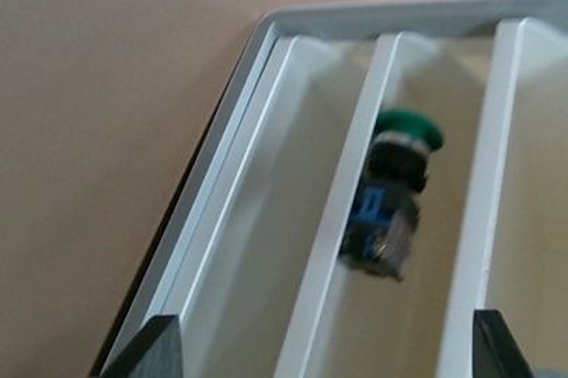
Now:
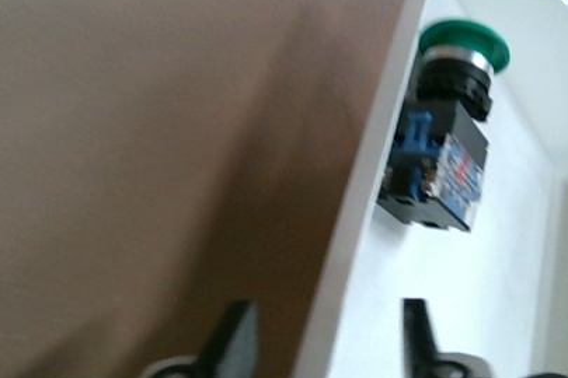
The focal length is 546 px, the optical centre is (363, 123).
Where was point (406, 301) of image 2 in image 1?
moved
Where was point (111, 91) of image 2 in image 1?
out of view
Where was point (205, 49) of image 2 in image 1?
out of view
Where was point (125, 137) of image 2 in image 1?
out of view
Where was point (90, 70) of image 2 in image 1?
out of view
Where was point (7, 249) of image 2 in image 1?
out of view
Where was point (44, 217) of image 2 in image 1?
out of view
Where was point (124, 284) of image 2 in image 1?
out of view
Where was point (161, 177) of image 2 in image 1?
out of view
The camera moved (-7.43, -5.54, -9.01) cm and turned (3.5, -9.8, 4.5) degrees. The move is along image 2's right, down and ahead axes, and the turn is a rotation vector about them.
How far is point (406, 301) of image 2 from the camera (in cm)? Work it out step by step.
Match in image 1: it moved, so can't triangulate
Depth ≈ 15.4 cm
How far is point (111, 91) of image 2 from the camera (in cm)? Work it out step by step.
Match in image 1: out of view, so can't triangulate
Depth ≈ 19.5 cm
